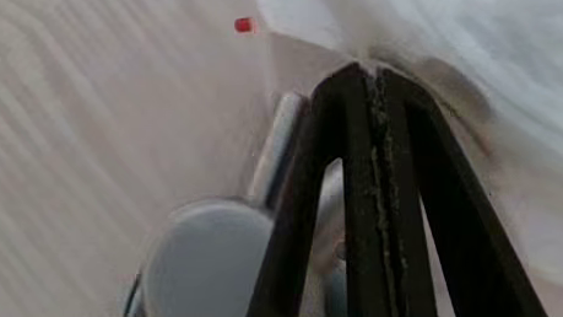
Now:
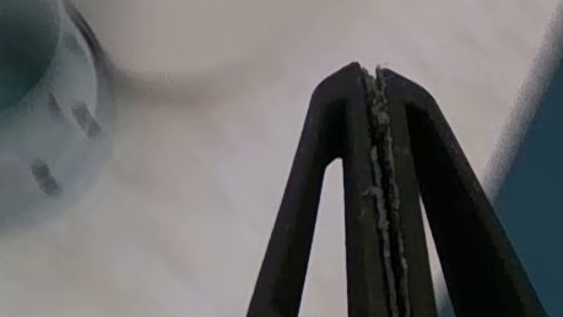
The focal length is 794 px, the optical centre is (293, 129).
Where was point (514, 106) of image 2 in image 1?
out of view
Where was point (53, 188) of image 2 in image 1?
out of view
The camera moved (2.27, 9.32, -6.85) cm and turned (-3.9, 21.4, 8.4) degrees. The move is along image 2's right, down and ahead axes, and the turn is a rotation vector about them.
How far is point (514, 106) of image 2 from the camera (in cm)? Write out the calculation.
Same point in image 1: out of view, so can't triangulate
Estimated depth ≈ 51.9 cm
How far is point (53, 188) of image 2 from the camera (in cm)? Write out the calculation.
Same point in image 1: out of view, so can't triangulate
Estimated depth ≈ 37.9 cm
